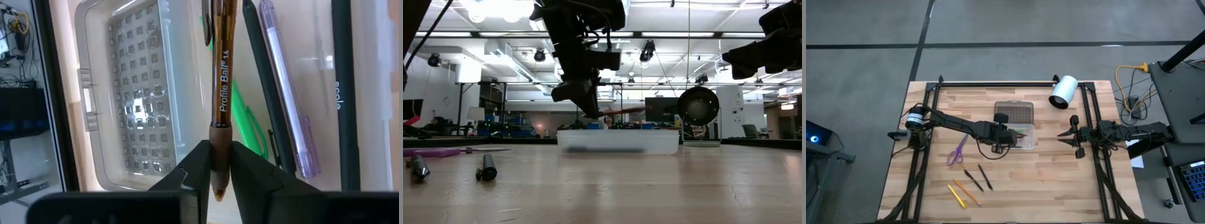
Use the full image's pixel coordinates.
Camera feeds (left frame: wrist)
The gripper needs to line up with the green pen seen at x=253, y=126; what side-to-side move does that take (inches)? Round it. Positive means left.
-1
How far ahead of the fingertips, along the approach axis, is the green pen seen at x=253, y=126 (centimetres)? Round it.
4
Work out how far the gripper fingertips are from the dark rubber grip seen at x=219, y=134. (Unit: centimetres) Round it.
2
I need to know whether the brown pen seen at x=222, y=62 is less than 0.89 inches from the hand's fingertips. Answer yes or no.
no
